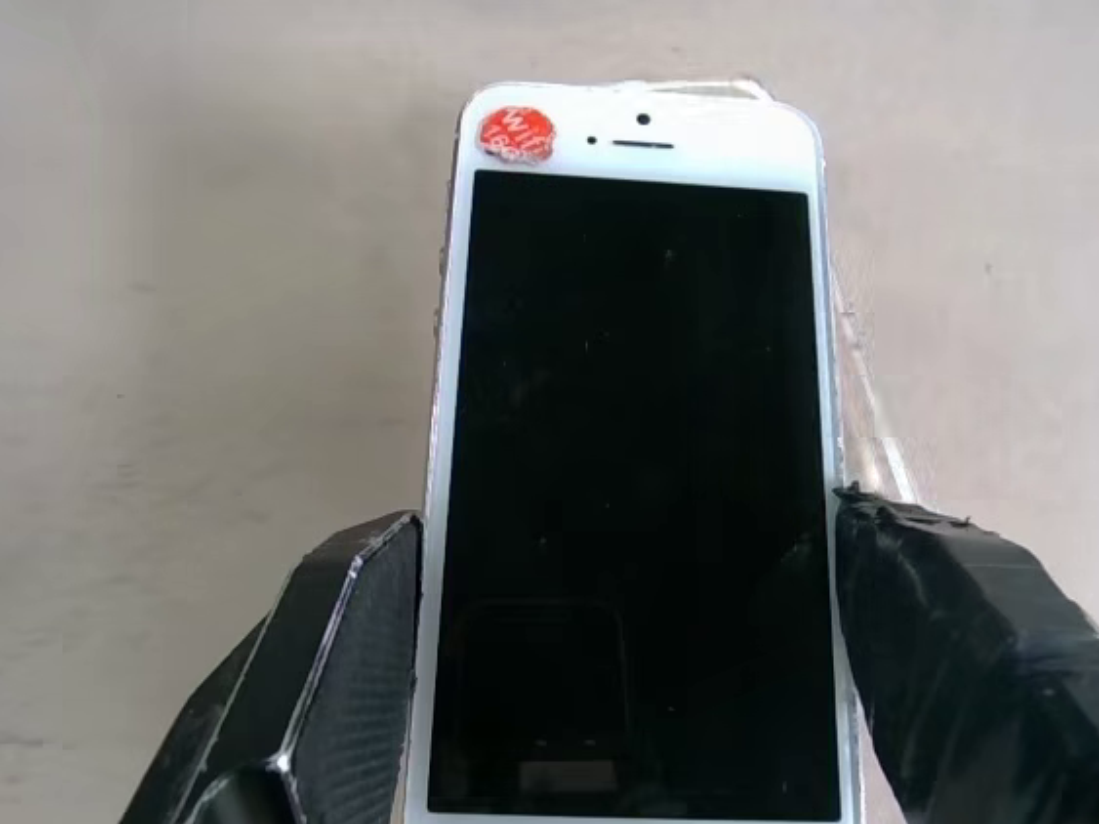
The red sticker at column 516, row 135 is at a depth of 0.12 m.
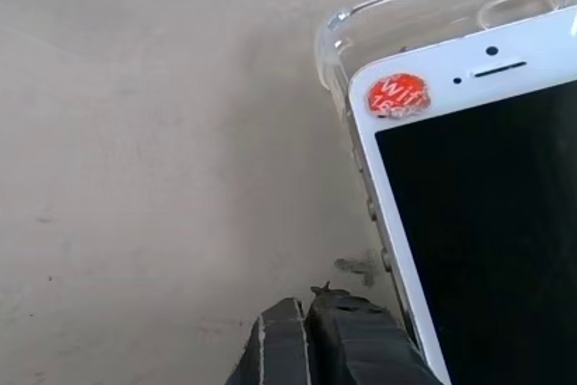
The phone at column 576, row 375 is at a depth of 0.08 m.
